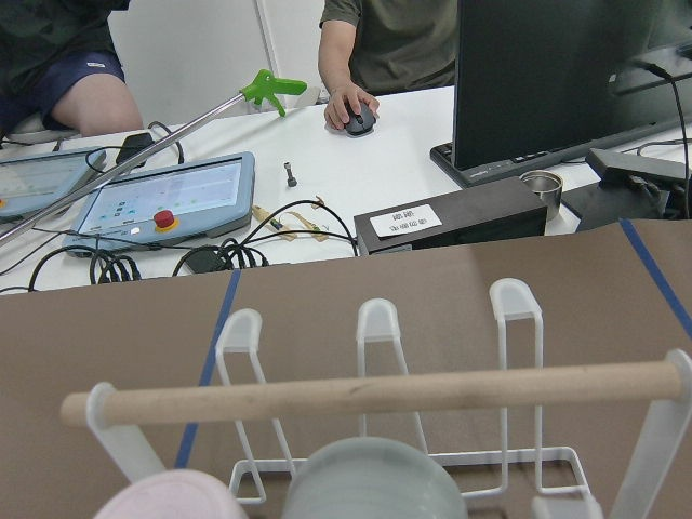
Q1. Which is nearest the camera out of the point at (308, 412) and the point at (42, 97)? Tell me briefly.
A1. the point at (308, 412)

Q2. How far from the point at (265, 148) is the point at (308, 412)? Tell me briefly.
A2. My estimate is 86.7 centimeters.

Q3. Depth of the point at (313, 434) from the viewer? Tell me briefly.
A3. I'd estimate 37.3 centimeters.

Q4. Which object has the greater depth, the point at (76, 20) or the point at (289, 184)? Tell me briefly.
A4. The point at (76, 20) lies farther out.

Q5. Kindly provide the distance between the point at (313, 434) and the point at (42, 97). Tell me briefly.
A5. 138.3 centimeters

